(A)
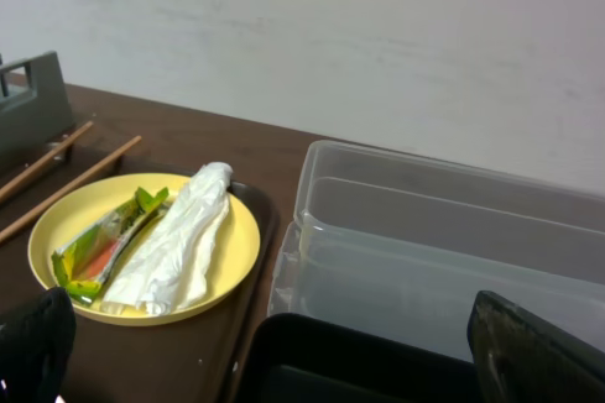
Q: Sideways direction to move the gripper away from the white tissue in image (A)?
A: right
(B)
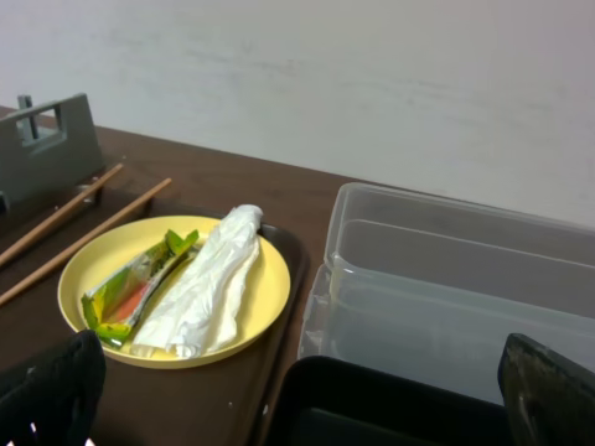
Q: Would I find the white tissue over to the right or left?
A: left
